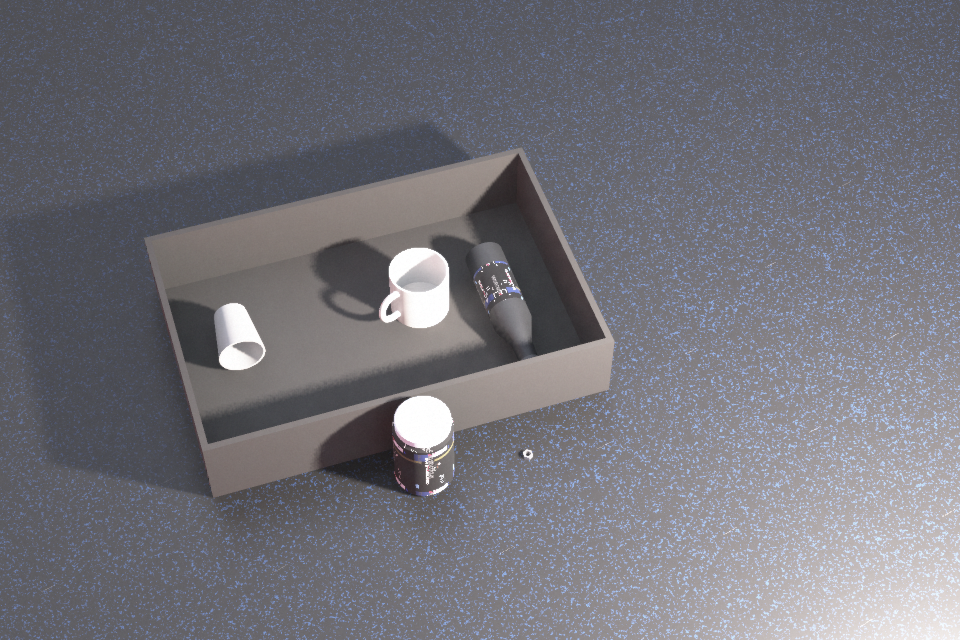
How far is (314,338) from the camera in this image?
2.497 metres

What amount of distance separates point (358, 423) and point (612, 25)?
1003 mm

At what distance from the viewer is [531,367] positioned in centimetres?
233.4

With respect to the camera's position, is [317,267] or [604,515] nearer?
[604,515]

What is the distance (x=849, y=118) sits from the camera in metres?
2.792

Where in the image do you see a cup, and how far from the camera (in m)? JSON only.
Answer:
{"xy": [237, 338], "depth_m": 2.410}

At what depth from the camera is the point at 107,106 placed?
9.176 feet

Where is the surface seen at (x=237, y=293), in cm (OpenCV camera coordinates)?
(-37.6, -4.1, 254.8)

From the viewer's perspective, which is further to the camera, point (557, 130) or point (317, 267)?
point (557, 130)

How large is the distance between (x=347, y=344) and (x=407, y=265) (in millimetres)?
153

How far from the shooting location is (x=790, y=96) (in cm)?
282.3

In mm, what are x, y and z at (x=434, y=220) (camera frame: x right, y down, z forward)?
(-73, -159, 2635)

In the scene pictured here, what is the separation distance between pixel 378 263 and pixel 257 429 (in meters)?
0.354

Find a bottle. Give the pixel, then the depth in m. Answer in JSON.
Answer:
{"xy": [501, 297], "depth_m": 2.472}

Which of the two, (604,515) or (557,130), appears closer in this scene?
(604,515)

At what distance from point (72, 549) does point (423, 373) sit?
565 mm

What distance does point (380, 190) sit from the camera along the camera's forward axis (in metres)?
2.538

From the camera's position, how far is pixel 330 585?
88.36 inches

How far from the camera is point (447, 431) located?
2.237m
